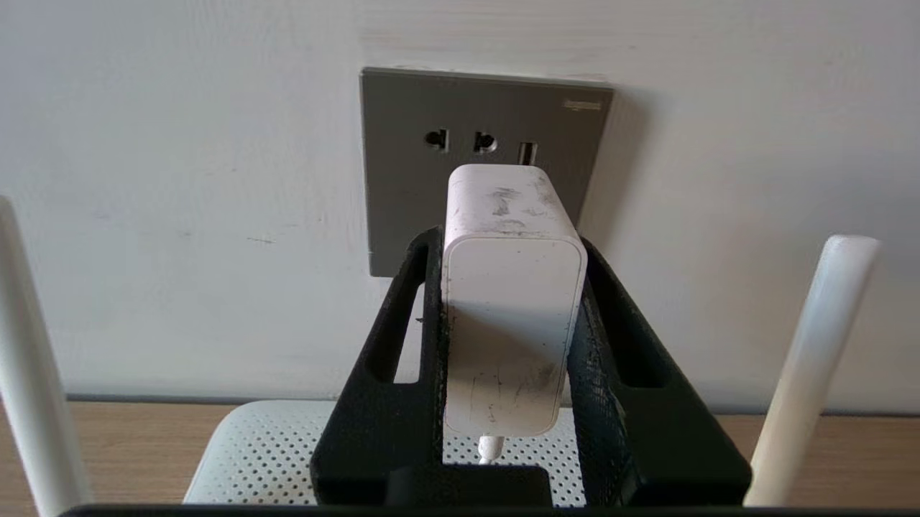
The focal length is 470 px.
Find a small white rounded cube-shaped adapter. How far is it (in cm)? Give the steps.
Position in the image: (515, 257)
Edges: (443, 299), (578, 302)
Apparent size = √((578 − 443)² + (302 − 299)²) = 135 px
Real size ≈ 2.8 cm
Distance from the camera = focal length × real size ÷ apparent size = 470 × 2.8 ÷ 135 = 9.7 cm
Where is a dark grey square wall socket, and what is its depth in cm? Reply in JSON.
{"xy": [448, 120], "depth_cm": 16.6}
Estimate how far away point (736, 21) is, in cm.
16.4
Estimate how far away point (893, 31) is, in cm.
16.5
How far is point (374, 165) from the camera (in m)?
0.174
